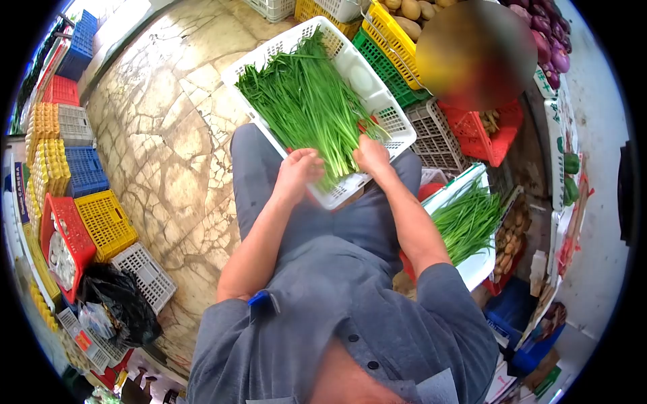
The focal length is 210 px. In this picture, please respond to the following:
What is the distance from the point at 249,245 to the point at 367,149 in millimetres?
347

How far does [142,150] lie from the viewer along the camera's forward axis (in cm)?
84.1

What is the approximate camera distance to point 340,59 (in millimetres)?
559

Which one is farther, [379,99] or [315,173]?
[379,99]

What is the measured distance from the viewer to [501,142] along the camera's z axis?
2.125 feet

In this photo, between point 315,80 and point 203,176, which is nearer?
point 315,80

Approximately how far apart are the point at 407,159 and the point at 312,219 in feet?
1.078

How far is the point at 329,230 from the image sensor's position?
1.580ft

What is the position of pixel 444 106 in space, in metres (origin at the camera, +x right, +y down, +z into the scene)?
(0.545, -0.383, 0.713)

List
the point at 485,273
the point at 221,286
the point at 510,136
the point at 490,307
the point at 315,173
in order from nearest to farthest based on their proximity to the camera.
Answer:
the point at 221,286
the point at 315,173
the point at 510,136
the point at 485,273
the point at 490,307

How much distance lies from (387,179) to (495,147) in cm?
67.6

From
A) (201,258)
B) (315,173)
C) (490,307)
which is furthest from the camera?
(490,307)

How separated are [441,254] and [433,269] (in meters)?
0.048

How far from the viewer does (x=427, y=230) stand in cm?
38.4

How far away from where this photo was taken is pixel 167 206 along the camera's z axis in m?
0.935

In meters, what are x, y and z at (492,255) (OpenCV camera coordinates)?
(0.888, 0.313, 0.741)

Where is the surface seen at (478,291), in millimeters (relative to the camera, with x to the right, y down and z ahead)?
(1605, 974, 1434)

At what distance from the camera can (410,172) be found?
1.782ft

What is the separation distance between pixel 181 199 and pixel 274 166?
0.797 meters

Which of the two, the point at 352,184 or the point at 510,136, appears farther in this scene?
the point at 510,136

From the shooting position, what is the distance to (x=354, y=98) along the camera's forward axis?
64.7 centimetres

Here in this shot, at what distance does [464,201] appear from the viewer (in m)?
0.665

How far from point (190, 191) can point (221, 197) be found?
187 mm
